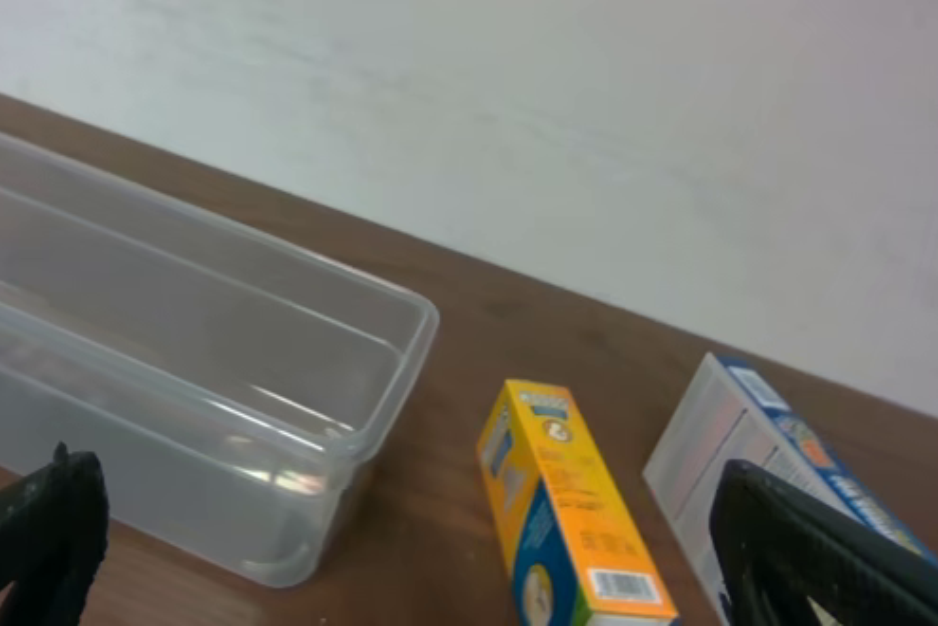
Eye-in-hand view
Compute the depth of the container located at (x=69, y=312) in camera coordinates. Give it in m. 0.383 m
What distance along the pointing axis separates the jaws from the yellow box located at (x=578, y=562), in m? 0.108 m
what's the in-plane offset to the yellow box from the tool tip's line
Give it in m. Right 0.069 m, down 0.137 m
Relative to my fingertips, how far to the side is the container, in m? Left 0.214 m
